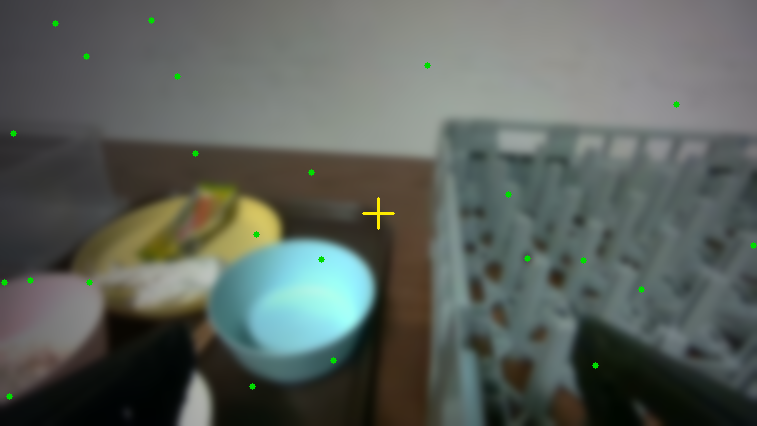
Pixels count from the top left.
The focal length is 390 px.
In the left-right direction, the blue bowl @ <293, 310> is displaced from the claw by three inches to the left.
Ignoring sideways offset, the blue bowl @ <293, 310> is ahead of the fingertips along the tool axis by seven inches.
